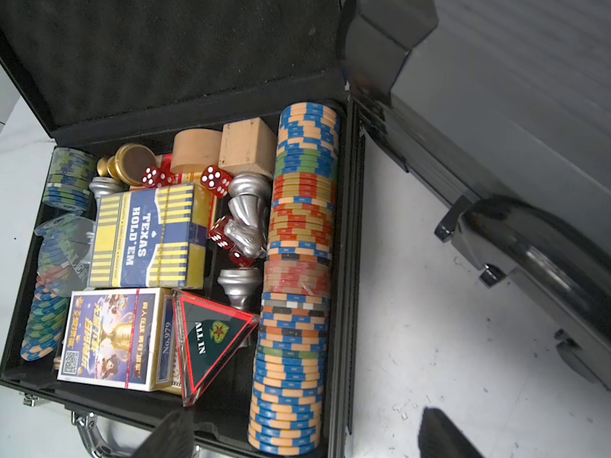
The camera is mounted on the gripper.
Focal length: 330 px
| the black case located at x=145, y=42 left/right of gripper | Left. |
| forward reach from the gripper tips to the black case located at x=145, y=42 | 20.2 cm. |
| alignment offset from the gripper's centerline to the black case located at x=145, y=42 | Left by 11.5 cm; up by 10.1 cm. |
